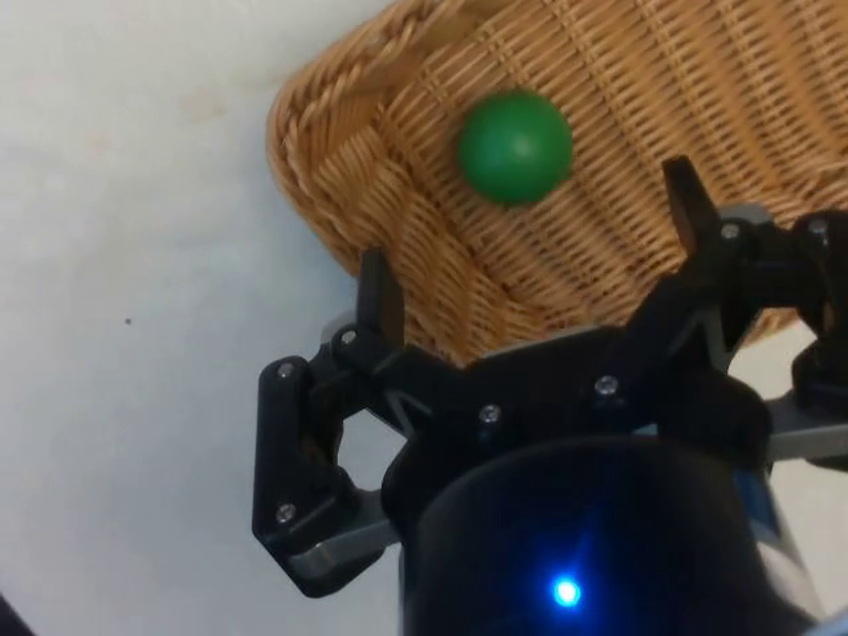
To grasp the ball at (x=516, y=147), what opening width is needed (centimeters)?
4.5
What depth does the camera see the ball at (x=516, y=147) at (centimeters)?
30.6
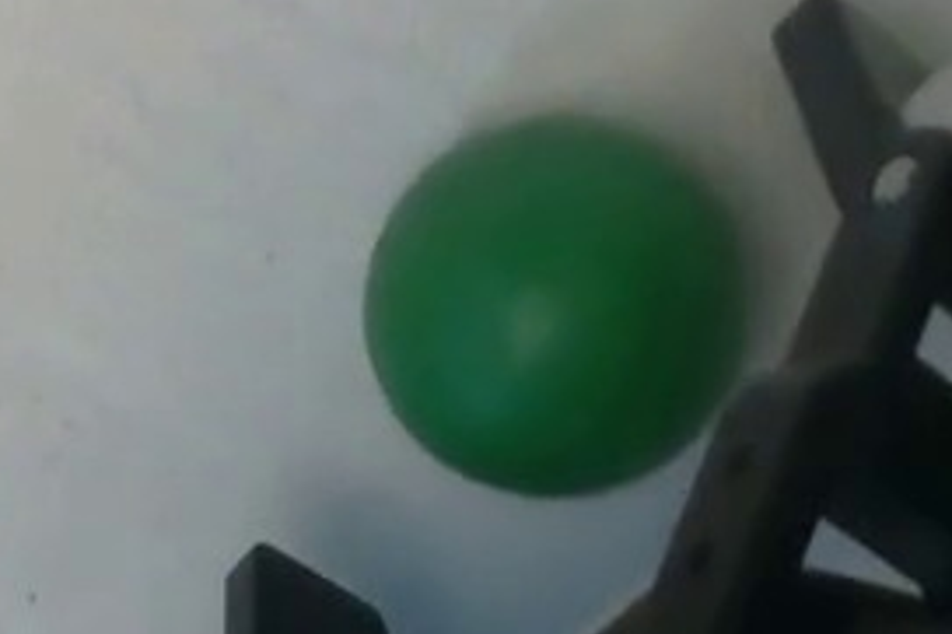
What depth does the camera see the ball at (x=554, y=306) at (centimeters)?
22.8
